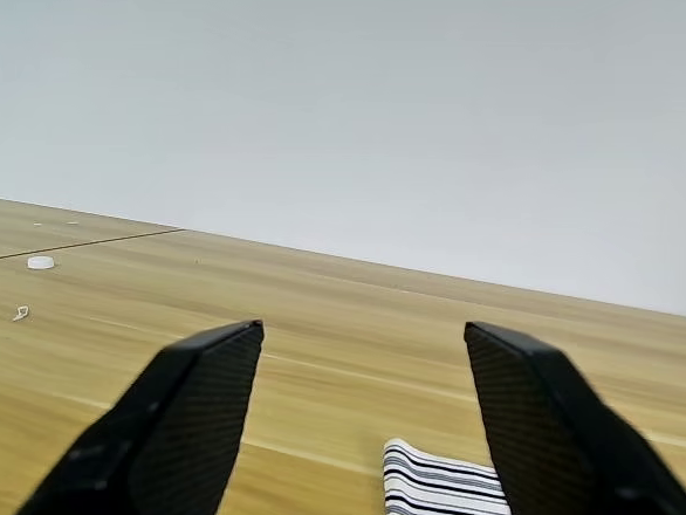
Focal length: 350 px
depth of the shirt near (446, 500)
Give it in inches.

7.7 in

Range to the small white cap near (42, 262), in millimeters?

468 mm

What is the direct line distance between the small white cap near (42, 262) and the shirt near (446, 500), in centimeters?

53.8 cm

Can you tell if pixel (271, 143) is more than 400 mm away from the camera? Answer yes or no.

yes

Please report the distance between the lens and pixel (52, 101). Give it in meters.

0.691 m

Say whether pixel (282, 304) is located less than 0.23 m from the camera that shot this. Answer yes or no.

no

